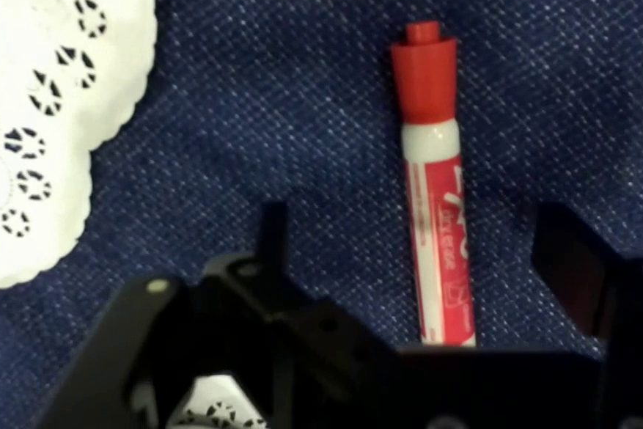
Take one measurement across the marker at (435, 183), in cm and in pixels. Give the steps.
Actual size ~ 1.7 cm
Edges: (407, 186), (462, 182)
Size in pixels = sqrt((462 - 407)**2 + (186 - 182)**2) = 55 px
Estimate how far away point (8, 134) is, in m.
0.176
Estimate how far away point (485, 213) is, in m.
0.177
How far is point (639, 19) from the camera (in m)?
0.154
